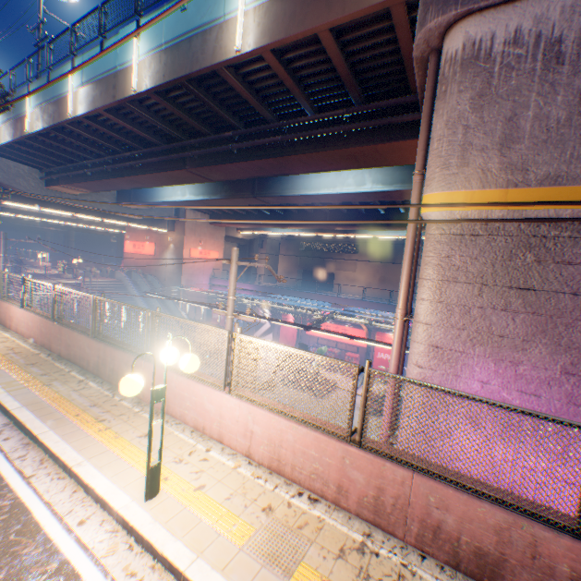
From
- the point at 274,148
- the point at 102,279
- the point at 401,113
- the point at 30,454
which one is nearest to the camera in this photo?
the point at 30,454

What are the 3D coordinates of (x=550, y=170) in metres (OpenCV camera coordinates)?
(3.81, -1.76, 4.36)

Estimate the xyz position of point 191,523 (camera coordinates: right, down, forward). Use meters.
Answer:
(-1.33, 3.14, 3.97)

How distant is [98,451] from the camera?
5194mm

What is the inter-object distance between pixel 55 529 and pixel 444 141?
8.22 m

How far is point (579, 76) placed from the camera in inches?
165

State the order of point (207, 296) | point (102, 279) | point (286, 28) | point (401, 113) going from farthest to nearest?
point (207, 296) → point (102, 279) → point (401, 113) → point (286, 28)

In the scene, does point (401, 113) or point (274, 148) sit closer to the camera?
point (401, 113)

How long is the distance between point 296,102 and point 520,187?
28.1ft

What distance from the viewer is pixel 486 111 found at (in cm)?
475

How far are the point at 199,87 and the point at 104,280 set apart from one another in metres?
27.7

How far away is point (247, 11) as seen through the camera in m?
8.18

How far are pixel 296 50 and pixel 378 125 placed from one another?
3.21 meters

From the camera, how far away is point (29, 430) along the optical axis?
223 inches

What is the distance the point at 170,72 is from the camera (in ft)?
32.5

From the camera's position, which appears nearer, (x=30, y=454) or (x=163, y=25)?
(x=30, y=454)

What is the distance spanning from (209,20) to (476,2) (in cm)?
765

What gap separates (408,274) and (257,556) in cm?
502

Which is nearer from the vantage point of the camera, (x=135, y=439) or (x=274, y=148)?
(x=135, y=439)

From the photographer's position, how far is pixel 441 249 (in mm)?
5179

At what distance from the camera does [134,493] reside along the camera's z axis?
436 centimetres

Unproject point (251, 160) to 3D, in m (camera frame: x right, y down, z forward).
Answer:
(-1.64, -5.51, 12.53)

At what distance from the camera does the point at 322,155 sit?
11148 mm
